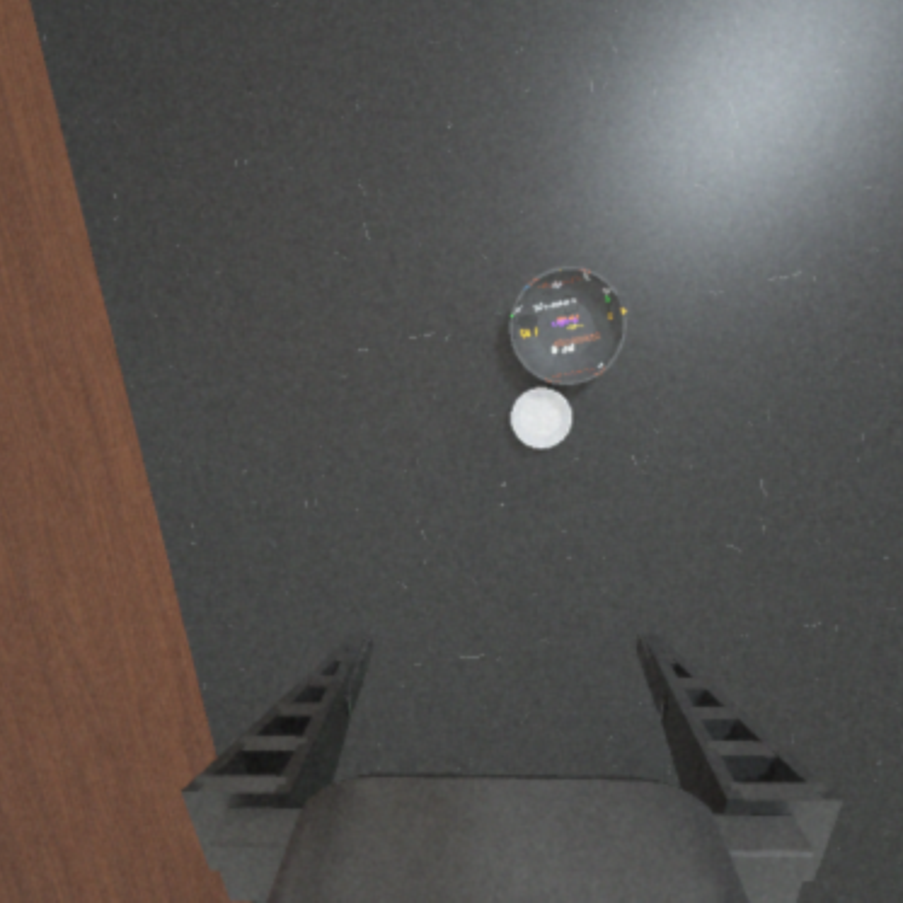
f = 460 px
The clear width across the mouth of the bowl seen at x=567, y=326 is 0.10 m.
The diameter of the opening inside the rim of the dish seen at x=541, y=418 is 0.05 m.
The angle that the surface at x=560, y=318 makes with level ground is 0 degrees.
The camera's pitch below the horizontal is 77 degrees.
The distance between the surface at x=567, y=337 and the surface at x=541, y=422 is 0.08 m.
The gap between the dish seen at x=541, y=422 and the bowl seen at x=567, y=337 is 0.01 m.
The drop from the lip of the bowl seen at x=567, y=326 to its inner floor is 0.02 m.
